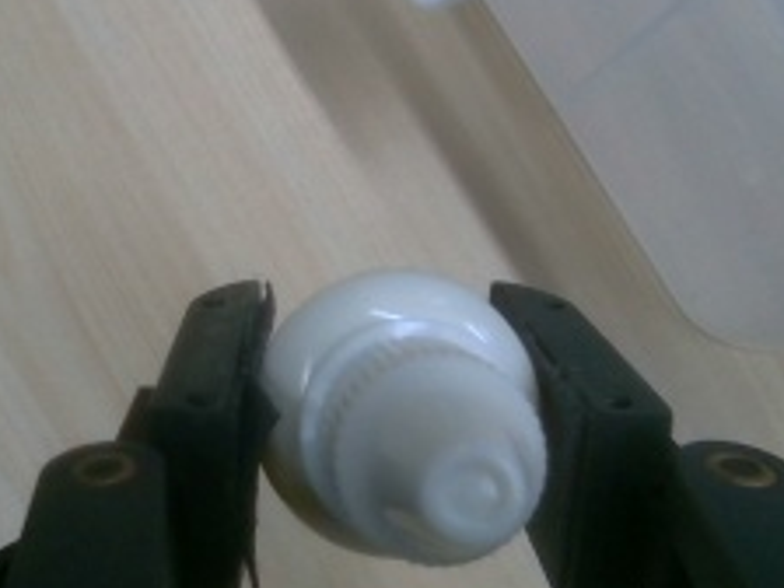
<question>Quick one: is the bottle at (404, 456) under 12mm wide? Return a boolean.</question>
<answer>False</answer>
